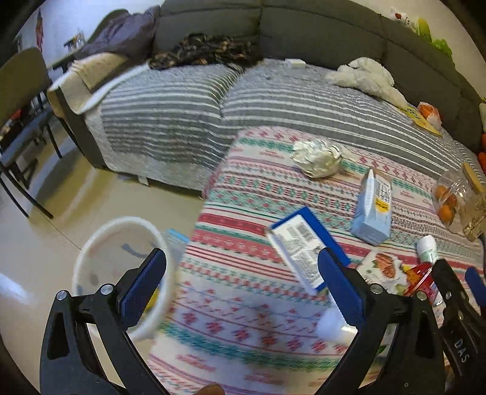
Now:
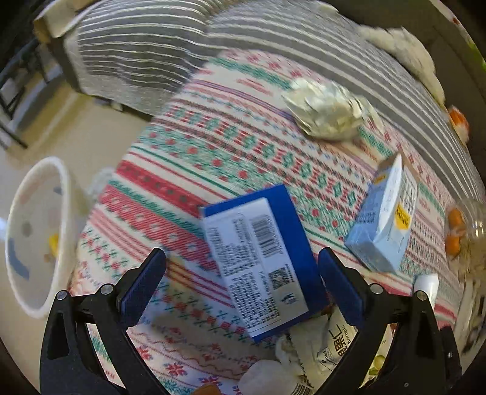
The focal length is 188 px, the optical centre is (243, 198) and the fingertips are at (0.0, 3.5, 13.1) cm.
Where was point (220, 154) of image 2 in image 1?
[266, 200]
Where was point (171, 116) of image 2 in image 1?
[228, 182]
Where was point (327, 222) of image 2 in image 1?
[336, 223]
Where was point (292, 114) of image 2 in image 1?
[299, 168]
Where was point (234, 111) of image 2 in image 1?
[265, 174]
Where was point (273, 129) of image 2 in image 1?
[290, 179]
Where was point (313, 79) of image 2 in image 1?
[305, 139]
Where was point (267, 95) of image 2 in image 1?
[281, 159]
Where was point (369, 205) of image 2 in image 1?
[359, 206]
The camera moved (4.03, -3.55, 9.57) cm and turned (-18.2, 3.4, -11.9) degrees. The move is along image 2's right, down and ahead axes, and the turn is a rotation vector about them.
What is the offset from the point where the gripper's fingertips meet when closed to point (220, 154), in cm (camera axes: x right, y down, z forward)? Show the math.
Match in image 1: (266, 200)
Lens distortion: small
With the camera's turn undone = (266, 200) rotated by (18.2, -3.4, 11.9) degrees = (261, 143)
Parallax in x = 261 - 220 = 41 px
Pixels from centre = 261 - 243 = 18 px
Depth = (focal length × move right - pixels from centre × move ahead) / parallax = (188 × 4.03 - 18 × 9.57) / 41 = (757.64 - 172.26) / 41 = 585.38 / 41 = 14.3 cm
Right of the camera ≈ -1.7 cm
Down from the camera ≈ -3.5 cm
From the fingertips = (right, down, depth) - fingertips = (-1.7, -3.5, 14.3) - (0.0, 3.5, 13.1) = (-1.7, -7.0, 1.2) cm
Would the fingertips close on that exact spot? no
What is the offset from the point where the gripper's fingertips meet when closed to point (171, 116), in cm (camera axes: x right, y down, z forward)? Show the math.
Match in image 1: (228, 182)
Lens distortion: too large to triangulate
Depth by eye ≈ 14.7 cm
Right of the camera ≈ -6.3 cm
Down from the camera ≈ -7.3 cm
From the fingertips = (right, down, depth) - fingertips = (-6.3, -7.3, 14.7) - (0.0, 3.5, 13.1) = (-6.3, -10.8, 1.6) cm
Would the fingertips close on that exact spot? no
